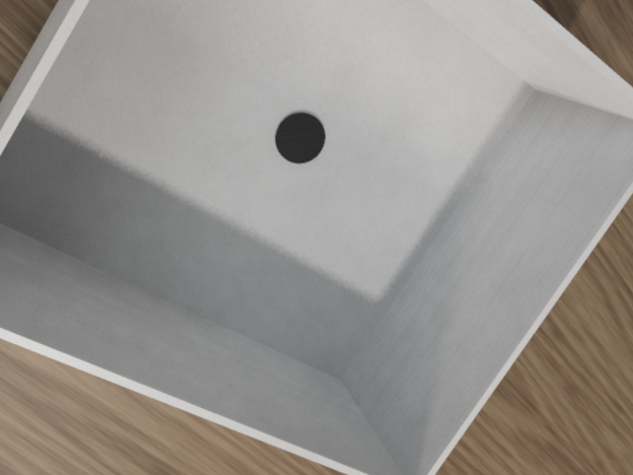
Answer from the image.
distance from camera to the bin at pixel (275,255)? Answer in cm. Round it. 32 cm
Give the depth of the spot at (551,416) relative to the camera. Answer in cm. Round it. 40 cm
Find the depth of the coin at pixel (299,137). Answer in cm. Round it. 30 cm
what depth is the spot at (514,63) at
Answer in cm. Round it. 31 cm
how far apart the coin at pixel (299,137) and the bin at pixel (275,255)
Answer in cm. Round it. 5 cm
